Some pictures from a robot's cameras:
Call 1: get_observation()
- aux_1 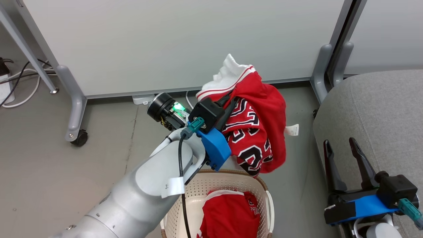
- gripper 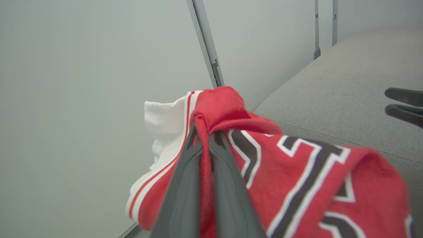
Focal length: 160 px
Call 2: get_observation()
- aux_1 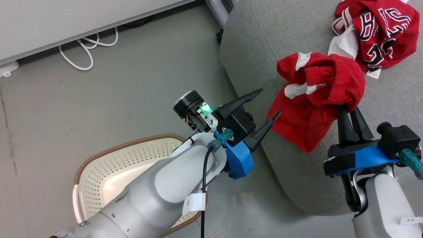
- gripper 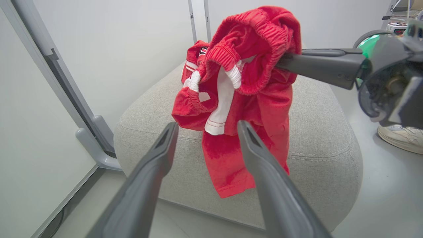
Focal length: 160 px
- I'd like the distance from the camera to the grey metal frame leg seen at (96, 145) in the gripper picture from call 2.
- 61.2cm
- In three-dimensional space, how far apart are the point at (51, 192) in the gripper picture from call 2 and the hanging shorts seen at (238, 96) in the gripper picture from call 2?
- 66.6cm
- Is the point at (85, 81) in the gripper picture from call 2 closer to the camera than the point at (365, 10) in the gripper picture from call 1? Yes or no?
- yes
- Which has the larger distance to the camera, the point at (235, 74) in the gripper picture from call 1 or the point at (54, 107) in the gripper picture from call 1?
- the point at (235, 74) in the gripper picture from call 1
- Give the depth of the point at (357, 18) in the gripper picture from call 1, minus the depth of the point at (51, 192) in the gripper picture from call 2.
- 60.8cm
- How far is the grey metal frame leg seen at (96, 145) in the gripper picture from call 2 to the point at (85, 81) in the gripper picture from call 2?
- 24.5cm
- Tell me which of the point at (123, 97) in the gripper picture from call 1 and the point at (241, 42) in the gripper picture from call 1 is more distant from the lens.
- the point at (241, 42) in the gripper picture from call 1
